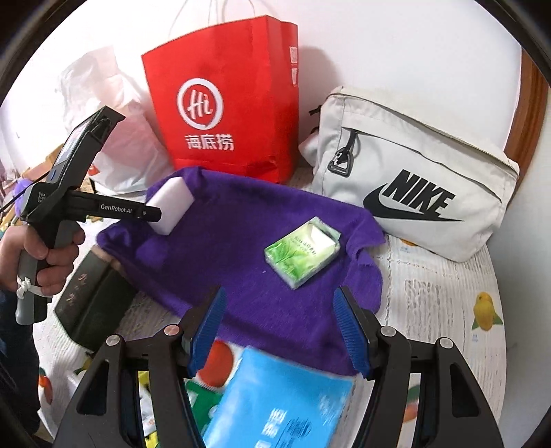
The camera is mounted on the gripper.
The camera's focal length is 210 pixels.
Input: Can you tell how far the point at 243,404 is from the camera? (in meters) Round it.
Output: about 0.11 m
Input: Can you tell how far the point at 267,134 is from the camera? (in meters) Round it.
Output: about 0.27 m
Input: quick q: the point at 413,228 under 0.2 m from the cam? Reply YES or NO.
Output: NO
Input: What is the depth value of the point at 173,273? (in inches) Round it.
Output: about 10 in
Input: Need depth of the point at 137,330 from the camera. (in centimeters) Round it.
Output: about 20 cm
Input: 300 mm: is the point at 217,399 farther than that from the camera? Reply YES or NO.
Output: NO
